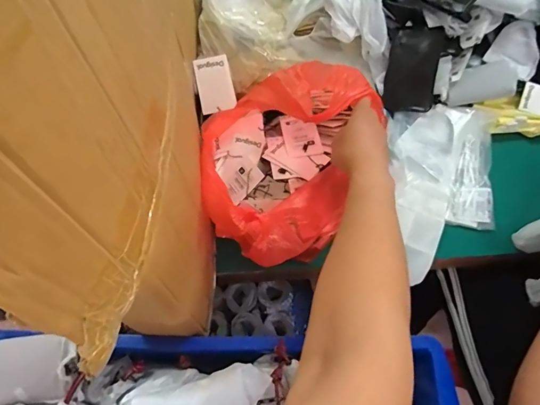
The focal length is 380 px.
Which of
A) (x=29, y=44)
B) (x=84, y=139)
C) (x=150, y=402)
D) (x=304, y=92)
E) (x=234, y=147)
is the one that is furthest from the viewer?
(x=234, y=147)

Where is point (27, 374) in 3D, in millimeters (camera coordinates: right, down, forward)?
(-270, 192, 421)

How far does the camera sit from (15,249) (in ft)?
0.568

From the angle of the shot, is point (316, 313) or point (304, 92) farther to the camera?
point (304, 92)

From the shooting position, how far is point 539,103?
709 mm

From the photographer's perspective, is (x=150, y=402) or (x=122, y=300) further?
(x=150, y=402)

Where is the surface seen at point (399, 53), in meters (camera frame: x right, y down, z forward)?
(0.243, -0.281, 0.708)

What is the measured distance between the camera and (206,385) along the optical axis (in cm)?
38.5

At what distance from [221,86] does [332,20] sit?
0.752 feet

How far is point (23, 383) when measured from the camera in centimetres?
42.0

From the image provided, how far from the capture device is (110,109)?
248 mm

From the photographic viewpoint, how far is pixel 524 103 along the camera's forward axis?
28.28 inches

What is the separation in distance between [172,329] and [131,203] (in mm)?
225

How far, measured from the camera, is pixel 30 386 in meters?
0.418

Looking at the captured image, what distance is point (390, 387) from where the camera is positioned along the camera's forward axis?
21.8cm

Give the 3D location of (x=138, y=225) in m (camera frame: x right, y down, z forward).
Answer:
(-0.100, 0.017, 0.286)

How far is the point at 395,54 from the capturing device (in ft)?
2.331

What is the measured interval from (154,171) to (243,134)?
293 mm

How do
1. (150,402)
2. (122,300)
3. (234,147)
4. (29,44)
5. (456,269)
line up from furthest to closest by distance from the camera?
(456,269) > (234,147) > (150,402) > (122,300) > (29,44)

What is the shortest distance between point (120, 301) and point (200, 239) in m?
0.213

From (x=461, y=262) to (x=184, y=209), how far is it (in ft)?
1.699

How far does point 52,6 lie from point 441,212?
0.593m

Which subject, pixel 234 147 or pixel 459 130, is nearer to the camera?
pixel 234 147
